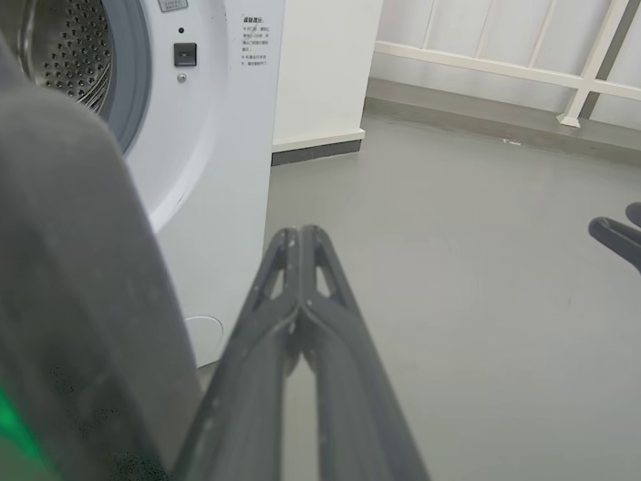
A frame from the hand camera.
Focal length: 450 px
**How much distance separates the camera from the surface at x=571, y=185? Answer in a sentence.**
Relative to the camera, the surface at x=571, y=185 sits at a depth of 1442 millimeters.

**How much distance separates the camera from the surface at x=148, y=42? Answer in a sentence.**
Relative to the camera, the surface at x=148, y=42 sits at a depth of 399 millimeters.

**How much distance separates the camera from the surface at x=560, y=31? Answer in a sentence.**
Relative to the camera, the surface at x=560, y=31 sits at a depth of 1767 millimeters.

**How much distance separates the camera from the surface at x=569, y=340? Answer in a sentence.**
Relative to the camera, the surface at x=569, y=340 sits at a depth of 877 millimeters.

**How much distance separates the camera from the surface at x=207, y=233? Answer in a sentence.**
Relative to the camera, the surface at x=207, y=233 sits at a depth of 537 millimeters.

**How much distance separates the camera from the surface at x=537, y=333? Answer in a sentence.**
Relative to the camera, the surface at x=537, y=333 sits at a depth of 882 millimeters.

**Quick one: depth of the surface at x=556, y=64? Answer in a sentence.**
The camera sees the surface at x=556, y=64 at a depth of 1852 millimeters.

